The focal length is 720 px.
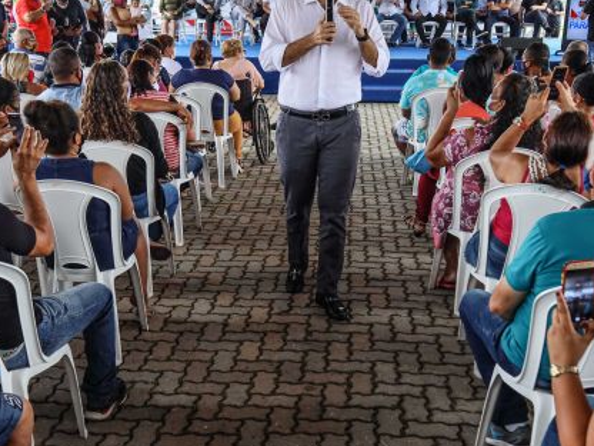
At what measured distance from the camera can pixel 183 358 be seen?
11.4 feet

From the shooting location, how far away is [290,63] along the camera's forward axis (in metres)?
3.65

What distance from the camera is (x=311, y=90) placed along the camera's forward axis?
3.71 metres

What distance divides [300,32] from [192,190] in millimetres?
2060

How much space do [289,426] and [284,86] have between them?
1.77 m

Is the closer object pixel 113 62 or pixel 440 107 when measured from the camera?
pixel 113 62

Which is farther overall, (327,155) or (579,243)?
(327,155)

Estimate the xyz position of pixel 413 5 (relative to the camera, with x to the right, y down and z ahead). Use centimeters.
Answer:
(256, -479, 1630)

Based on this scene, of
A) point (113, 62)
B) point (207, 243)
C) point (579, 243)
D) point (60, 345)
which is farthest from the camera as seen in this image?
point (207, 243)

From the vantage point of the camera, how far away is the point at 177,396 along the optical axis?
123 inches

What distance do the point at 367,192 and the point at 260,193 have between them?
0.93m

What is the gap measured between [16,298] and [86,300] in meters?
0.48

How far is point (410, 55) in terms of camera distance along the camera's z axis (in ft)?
44.4

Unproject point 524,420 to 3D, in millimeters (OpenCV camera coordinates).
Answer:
(876, 763, 2755)

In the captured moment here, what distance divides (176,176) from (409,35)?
1321cm

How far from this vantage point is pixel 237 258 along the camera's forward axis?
481cm

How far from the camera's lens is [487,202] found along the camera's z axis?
10.4 ft

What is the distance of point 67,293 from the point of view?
111 inches

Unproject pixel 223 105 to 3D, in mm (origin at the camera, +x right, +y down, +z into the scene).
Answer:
(-623, -989, 6156)

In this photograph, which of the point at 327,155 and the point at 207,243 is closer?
the point at 327,155

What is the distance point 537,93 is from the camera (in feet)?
12.2

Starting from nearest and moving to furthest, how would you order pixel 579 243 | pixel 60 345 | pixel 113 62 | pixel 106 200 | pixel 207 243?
1. pixel 579 243
2. pixel 60 345
3. pixel 106 200
4. pixel 113 62
5. pixel 207 243

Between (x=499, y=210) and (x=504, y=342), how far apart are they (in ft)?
2.87
